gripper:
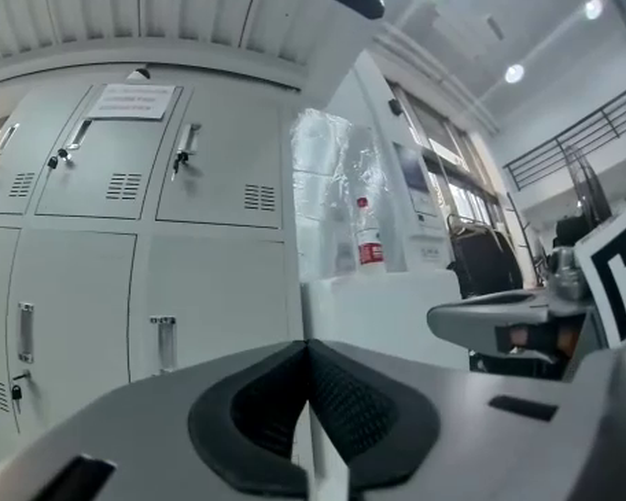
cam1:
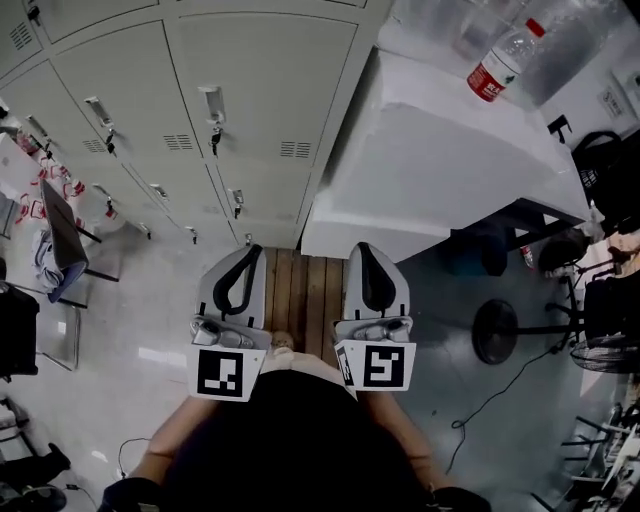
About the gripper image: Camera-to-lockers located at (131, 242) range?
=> 30.3 cm from the camera.
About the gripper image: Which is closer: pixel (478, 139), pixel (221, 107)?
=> Pixel (221, 107) is closer to the camera.
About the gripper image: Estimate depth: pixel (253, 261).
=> 39.4 cm.
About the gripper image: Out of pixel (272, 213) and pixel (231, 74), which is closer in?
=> pixel (272, 213)
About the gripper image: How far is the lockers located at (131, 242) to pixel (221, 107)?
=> I'd say 41.1 cm.
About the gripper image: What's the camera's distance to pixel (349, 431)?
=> The camera is 7.2 cm from pixel (349, 431).
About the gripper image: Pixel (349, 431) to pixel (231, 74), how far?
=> Approximately 171.5 cm.
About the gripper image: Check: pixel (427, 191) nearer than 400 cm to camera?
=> yes
